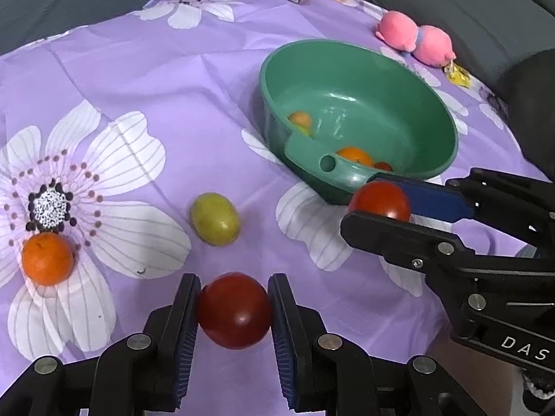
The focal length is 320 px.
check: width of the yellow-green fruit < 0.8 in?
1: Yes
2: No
2
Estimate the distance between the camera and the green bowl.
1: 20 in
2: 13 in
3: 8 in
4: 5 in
2
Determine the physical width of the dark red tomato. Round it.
1 in.
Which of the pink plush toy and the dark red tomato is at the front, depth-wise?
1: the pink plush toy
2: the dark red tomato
2
